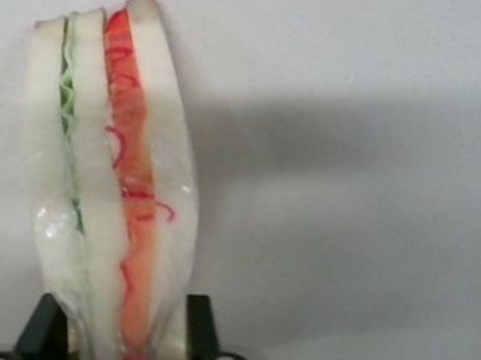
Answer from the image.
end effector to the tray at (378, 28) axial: 5.0 cm.
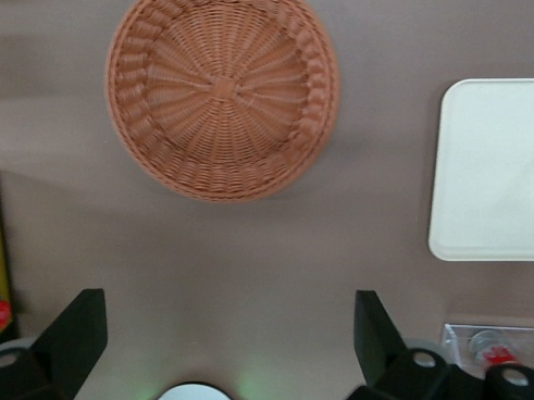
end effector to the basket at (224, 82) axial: 42.0 cm.
